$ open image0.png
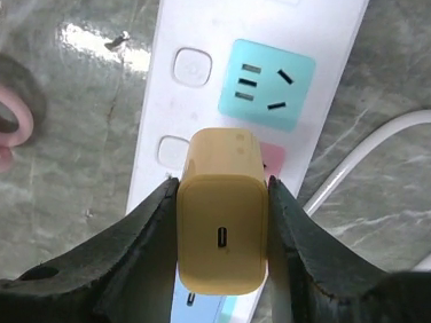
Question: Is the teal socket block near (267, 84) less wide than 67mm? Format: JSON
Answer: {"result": true}

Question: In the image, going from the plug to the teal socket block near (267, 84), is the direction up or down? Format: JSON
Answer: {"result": "up"}

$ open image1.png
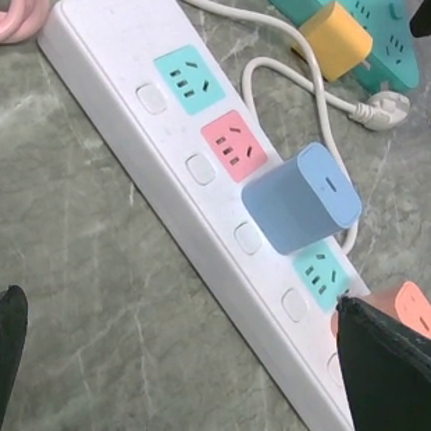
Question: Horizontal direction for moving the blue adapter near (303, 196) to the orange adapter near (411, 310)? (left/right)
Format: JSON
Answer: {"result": "right"}

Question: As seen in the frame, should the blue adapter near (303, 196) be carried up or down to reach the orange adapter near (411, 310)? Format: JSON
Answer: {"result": "down"}

